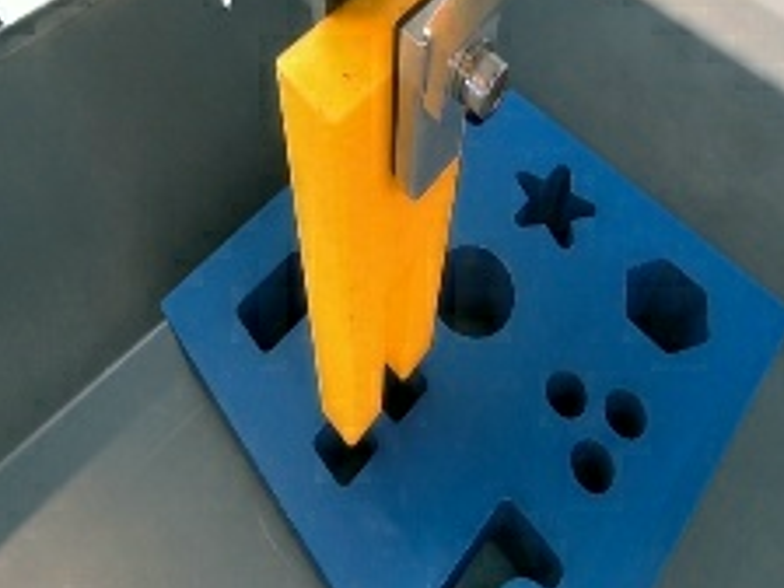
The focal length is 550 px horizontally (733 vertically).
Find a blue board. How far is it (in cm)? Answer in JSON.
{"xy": [516, 505], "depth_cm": 23.3}
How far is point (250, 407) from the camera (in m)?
0.259
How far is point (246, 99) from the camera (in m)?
0.336
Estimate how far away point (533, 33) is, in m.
0.403
